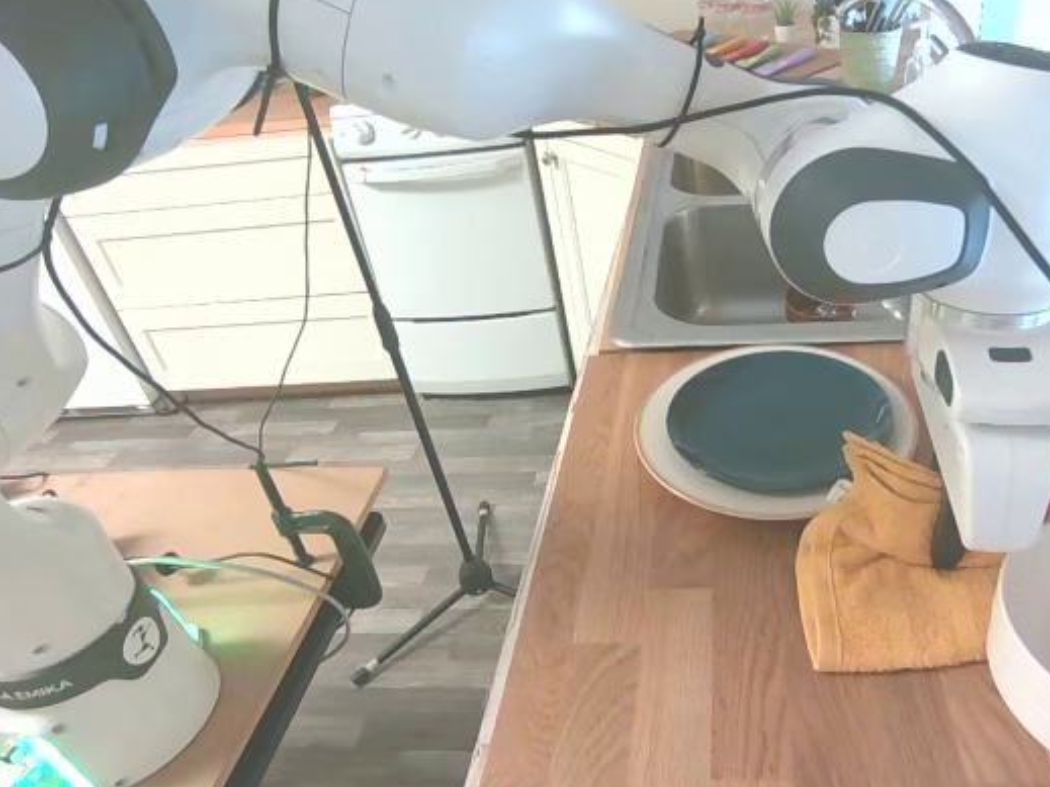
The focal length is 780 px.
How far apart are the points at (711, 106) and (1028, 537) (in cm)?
30.4
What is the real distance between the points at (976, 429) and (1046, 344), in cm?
6.1
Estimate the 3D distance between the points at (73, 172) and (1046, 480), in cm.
47.8
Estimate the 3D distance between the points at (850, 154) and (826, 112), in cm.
6.6
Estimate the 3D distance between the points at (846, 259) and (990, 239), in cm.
7.7
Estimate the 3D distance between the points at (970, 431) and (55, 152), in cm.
44.2
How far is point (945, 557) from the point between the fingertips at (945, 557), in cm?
1.3
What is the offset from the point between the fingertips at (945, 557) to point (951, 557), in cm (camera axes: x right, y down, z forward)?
-0.1, -0.3, -1.3
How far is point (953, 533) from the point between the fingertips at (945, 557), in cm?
3.8
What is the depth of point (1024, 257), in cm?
40.7
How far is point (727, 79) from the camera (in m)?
0.476
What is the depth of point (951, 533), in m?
0.532
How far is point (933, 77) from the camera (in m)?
0.396
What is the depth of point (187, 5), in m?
0.338
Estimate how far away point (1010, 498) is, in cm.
41.1
